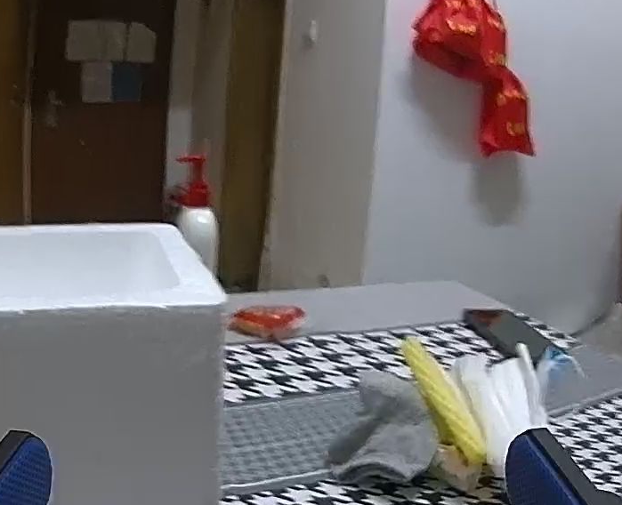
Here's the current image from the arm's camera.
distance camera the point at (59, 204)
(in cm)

around 372.4 cm

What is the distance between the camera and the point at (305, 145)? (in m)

around 2.085 m

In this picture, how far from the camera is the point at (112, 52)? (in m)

around 3.608 m

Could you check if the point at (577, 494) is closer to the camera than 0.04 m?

no

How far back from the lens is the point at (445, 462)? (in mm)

around 357 mm

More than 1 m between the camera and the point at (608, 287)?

yes

